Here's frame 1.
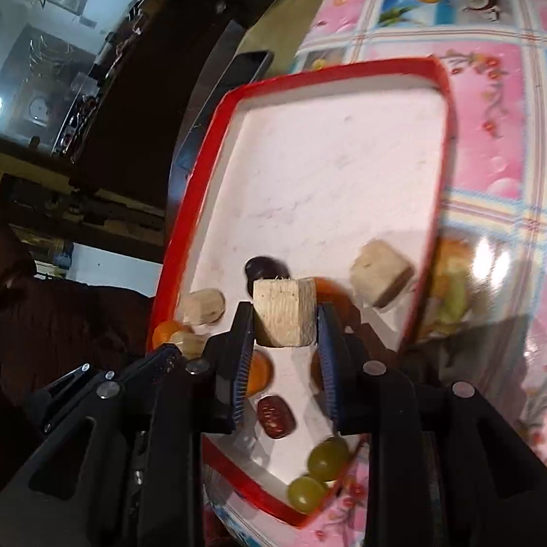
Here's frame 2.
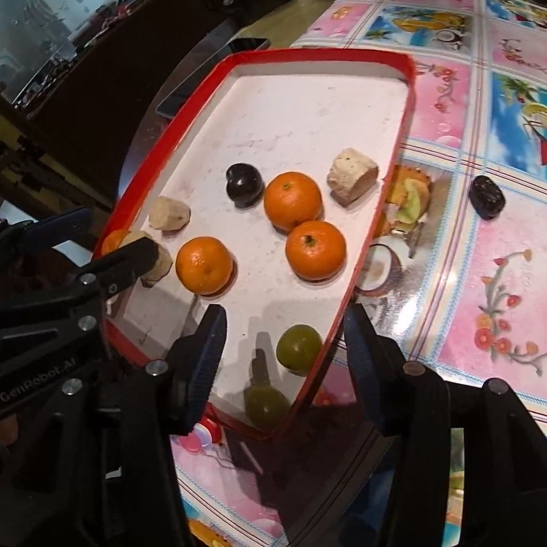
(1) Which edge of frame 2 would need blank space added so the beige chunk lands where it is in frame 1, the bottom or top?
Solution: top
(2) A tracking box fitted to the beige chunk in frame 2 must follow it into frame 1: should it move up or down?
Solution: down
